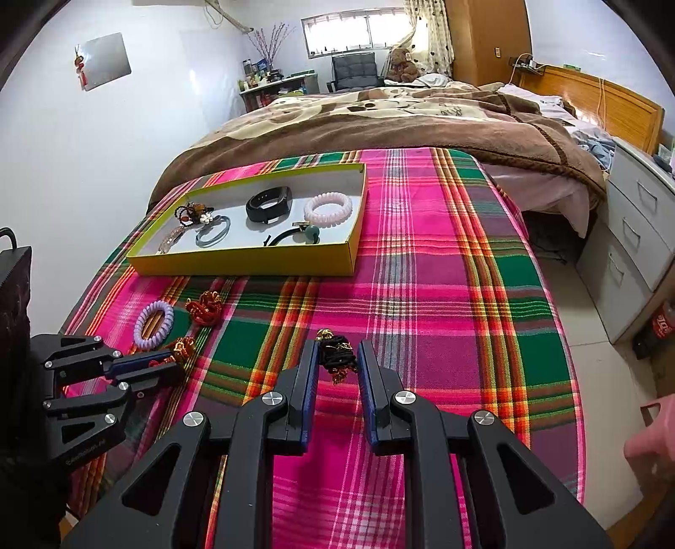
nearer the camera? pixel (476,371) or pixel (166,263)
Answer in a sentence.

The nearer one is pixel (476,371).

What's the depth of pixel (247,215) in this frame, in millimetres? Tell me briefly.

287 mm from the camera.

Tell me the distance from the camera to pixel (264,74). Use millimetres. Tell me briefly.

2075 mm from the camera.

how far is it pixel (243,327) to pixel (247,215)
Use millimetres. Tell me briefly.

Looks like 155 mm.

